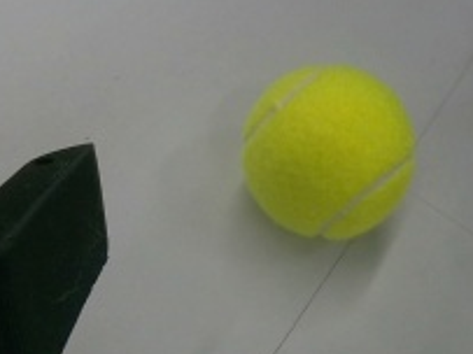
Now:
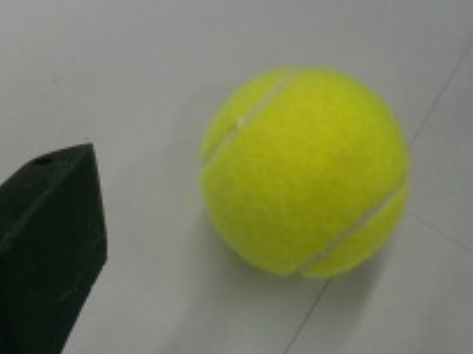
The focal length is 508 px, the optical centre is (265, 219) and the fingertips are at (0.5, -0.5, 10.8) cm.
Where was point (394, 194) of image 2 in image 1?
[403, 165]
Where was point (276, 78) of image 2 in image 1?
[307, 71]
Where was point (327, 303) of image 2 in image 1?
[344, 267]
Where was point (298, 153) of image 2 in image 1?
[325, 127]
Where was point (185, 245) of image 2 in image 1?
[223, 213]
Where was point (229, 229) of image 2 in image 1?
[265, 192]
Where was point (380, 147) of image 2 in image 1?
[391, 126]
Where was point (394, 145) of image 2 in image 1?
[402, 126]
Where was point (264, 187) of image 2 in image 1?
[297, 154]
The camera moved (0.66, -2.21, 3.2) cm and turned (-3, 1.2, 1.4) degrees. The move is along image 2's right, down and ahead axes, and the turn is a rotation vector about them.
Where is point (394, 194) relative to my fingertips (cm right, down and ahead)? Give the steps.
In image 1: (403, 165)
Lens distortion: small
Corrected for the turn = (403, 165) rotated by (3, -1.2, -1.4) degrees = (391, 135)
Disparity in y = 135 - 194 = -59 px
Pixels from centre = 135 - 219 = -84 px
Depth = (focal length × move down - pixels from centre × move ahead) / disparity = (508 × (-2.21) - (-84) × 3.2) / (-59) = (-1122.68 - (-268.8)) / (-59) = -853.88 / (-59) = 14.5 cm
Right of the camera = (x - centre x) × depth / focal length = (394 - 265) × 14.5 / 508 = 3.7 cm
Down from the camera = (y - centre y) × depth / focal length = (194 - 219) × 14.5 / 508 = -0.7 cm
From the fingertips = (right, down, depth) - fingertips = (3.7, -0.7, 14.5) - (0.5, -0.5, 10.8) = (3.2, -0.2, 3.7) cm
Between the fingers? no
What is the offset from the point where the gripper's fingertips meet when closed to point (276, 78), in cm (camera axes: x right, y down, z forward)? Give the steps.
In image 1: (307, 71)
Lens distortion: small
Corrected for the turn = (307, 71) rotated by (3, -1.2, -1.4) degrees = (293, 41)
Disparity in y = 41 - 78 = -37 px
Pixels from centre = 41 - 219 = -178 px
Depth = (focal length × move down - pixels from centre × move ahead) / disparity = (508 × (-2.21) - (-178) × 3.2) / (-37) = (-1122.68 - (-569.6)) / (-37) = -553.08 / (-37) = 14.9 cm
Right of the camera = (x - centre x) × depth / focal length = (276 - 265) × 14.9 / 508 = 0.3 cm
Down from the camera = (y - centre y) × depth / focal length = (78 - 219) × 14.9 / 508 = -4.1 cm
From the fingertips = (right, down, depth) - fingertips = (0.3, -4.1, 14.9) - (0.5, -0.5, 10.8) = (-0.2, -3.6, 4.1) cm
Between the fingers? no
